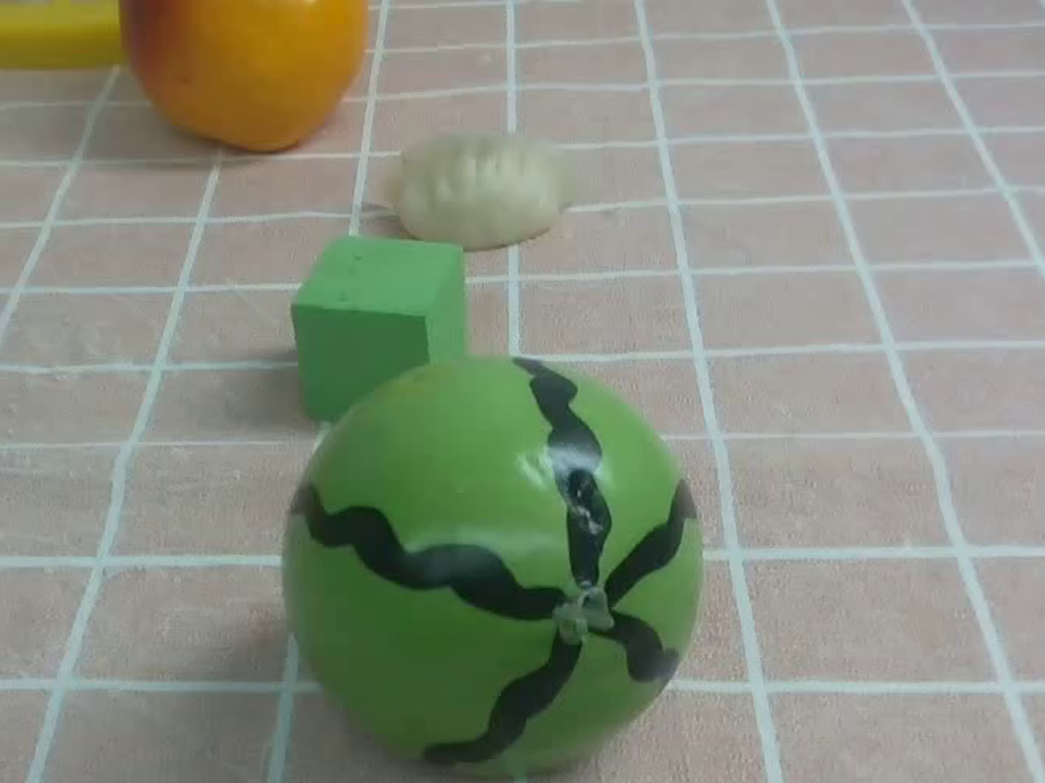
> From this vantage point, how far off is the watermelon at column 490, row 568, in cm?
It's roughly 22.7cm from the lens.
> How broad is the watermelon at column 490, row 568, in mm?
About 72mm.
